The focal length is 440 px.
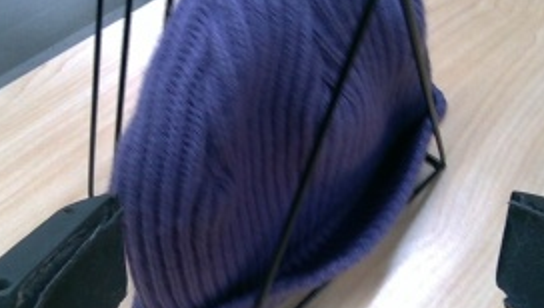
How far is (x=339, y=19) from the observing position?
149 millimetres

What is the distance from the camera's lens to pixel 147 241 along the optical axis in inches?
5.72

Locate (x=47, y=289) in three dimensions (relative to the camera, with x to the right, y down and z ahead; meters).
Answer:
(-0.034, 0.021, 0.064)

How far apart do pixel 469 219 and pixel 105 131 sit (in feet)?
0.90

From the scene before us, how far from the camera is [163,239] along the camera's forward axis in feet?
0.47

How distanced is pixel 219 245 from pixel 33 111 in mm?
289

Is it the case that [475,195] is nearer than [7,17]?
Yes

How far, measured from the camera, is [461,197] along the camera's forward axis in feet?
0.92

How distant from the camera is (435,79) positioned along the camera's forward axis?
14.05 inches

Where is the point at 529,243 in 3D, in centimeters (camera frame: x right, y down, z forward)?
(5.1, 1.8, 8.5)

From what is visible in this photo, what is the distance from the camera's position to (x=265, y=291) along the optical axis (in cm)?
18.6

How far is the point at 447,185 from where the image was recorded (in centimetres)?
28.9

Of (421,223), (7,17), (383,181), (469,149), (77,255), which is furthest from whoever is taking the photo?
(7,17)

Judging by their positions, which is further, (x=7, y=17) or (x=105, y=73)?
(x=7, y=17)

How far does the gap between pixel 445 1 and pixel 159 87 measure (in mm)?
377

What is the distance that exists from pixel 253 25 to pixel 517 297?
0.10 metres

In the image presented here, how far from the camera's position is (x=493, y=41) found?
1.252 ft

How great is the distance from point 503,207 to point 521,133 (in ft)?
0.23

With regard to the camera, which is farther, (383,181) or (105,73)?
(105,73)

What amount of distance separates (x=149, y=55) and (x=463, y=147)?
0.28 metres

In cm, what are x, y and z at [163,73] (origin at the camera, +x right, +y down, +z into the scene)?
(-3.2, -2.4, 12.9)

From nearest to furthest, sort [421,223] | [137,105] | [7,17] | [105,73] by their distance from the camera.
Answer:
[137,105] → [421,223] → [105,73] → [7,17]

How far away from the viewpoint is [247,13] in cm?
13.0
